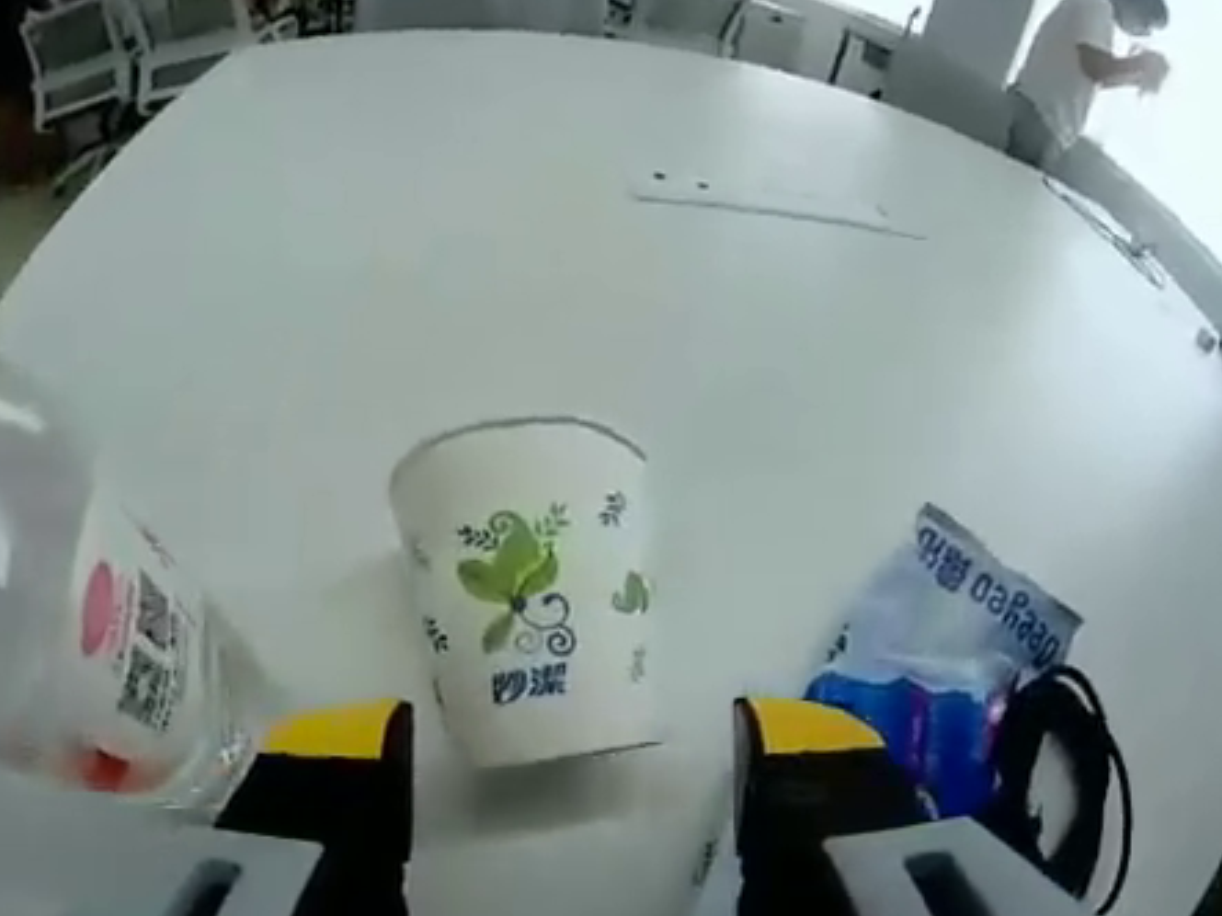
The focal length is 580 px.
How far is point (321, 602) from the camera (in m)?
0.169
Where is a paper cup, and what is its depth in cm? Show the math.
Location: (522, 511)
Edge pixels: (414, 601), (650, 578)
Span in pixels = √((650 − 414)² + (601 − 578)²) = 237 px
Real span ≈ 5.7 cm
Depth = focal length × real span ÷ span in pixels = 580 × 5.7 ÷ 237 = 13.9 cm
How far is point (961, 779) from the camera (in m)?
0.129
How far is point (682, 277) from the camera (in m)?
0.315
